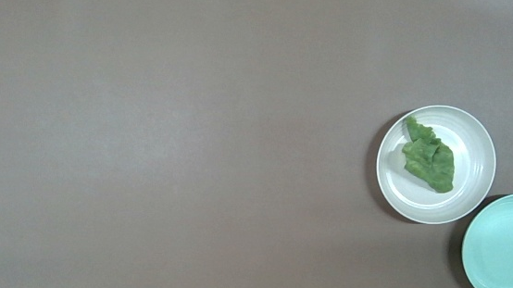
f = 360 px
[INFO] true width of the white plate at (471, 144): 19 centimetres
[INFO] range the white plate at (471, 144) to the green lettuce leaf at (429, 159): 8 centimetres
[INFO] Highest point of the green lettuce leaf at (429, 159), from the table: 3 centimetres
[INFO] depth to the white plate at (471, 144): 60 centimetres
